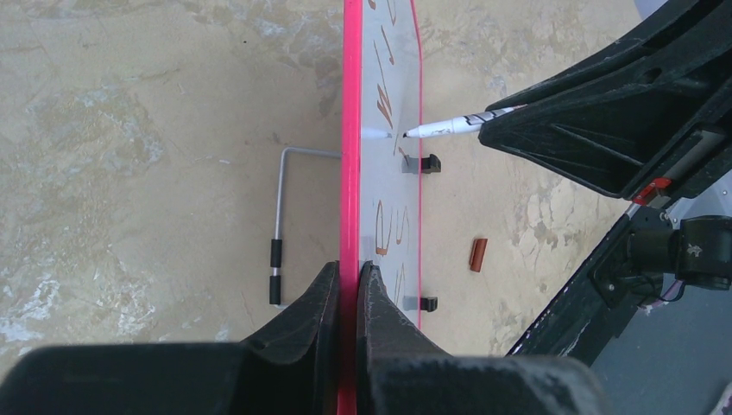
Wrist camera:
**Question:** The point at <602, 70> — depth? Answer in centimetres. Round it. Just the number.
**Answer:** 18

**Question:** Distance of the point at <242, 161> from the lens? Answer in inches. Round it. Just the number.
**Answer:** 14

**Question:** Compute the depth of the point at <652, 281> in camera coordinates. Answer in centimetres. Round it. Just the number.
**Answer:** 57

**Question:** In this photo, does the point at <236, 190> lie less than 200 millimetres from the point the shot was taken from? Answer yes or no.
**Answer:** No.

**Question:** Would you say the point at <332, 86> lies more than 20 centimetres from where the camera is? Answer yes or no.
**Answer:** Yes.

